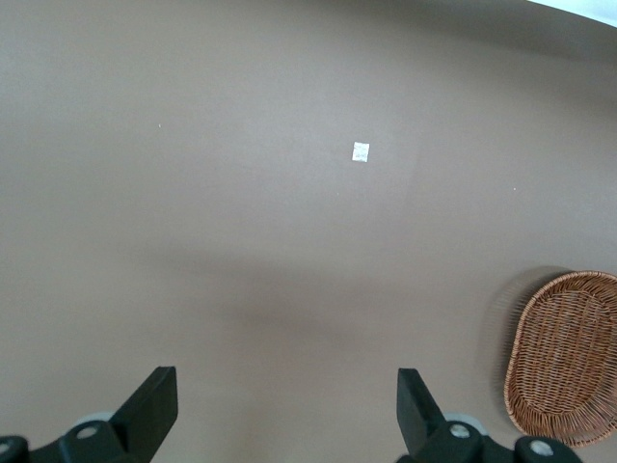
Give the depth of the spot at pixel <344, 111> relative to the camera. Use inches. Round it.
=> 23 in from the camera.
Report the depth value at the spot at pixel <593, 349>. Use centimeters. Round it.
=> 64 cm or so.
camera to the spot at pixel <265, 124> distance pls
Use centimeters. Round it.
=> Around 58 cm.
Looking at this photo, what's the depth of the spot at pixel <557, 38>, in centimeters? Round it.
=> Somewhere near 58 cm.
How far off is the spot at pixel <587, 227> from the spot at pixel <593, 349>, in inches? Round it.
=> My estimate is 8 in.
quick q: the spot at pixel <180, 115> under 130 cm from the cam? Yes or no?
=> Yes
